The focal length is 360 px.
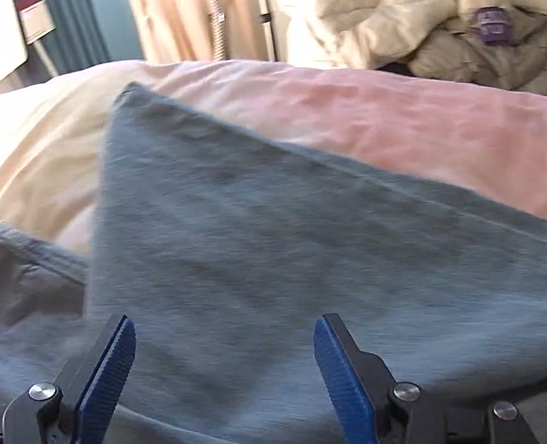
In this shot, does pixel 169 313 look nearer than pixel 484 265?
Yes

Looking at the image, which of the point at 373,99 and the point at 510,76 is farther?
the point at 510,76

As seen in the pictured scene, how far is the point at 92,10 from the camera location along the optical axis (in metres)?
1.169

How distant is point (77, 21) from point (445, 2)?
55.50 inches

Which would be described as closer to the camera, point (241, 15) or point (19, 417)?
point (19, 417)

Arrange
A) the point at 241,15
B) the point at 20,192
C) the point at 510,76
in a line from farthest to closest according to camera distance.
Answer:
the point at 241,15 → the point at 510,76 → the point at 20,192

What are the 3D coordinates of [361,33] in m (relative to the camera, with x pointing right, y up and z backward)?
(0.199, 0.398, -0.682)

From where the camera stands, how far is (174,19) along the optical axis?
98.6cm

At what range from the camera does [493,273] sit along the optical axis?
0.184m

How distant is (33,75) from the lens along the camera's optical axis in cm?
119.4

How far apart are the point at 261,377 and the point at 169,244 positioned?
0.270ft

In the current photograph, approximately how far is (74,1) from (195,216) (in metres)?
1.546

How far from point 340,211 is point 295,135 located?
0.288 ft

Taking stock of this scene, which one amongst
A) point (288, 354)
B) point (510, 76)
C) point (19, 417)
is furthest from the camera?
point (510, 76)

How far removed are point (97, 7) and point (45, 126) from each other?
124.7cm

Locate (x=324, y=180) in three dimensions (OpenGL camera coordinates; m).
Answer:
(0.032, 0.025, -0.222)

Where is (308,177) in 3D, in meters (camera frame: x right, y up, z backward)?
(0.022, 0.027, -0.223)

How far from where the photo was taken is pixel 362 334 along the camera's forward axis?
16.2 centimetres

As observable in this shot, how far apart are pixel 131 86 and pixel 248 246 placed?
6.69 inches

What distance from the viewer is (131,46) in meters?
1.299

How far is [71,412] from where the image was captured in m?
0.064

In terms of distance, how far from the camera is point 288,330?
16.5 cm

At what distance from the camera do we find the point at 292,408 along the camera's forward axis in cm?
13.3
